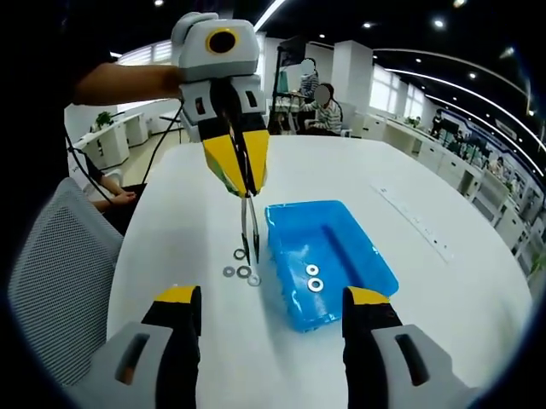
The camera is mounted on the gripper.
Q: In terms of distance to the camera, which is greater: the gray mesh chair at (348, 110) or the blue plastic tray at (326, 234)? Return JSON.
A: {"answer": "gray mesh chair"}
